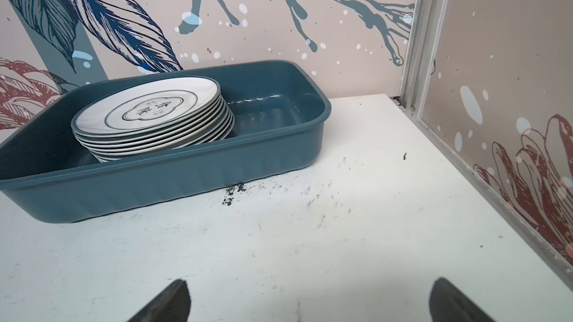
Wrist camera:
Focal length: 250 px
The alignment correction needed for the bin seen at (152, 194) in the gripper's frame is 16.6 centimetres left and 6.8 centimetres down.
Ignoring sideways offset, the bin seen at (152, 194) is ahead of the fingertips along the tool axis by 15.4 centimetres.
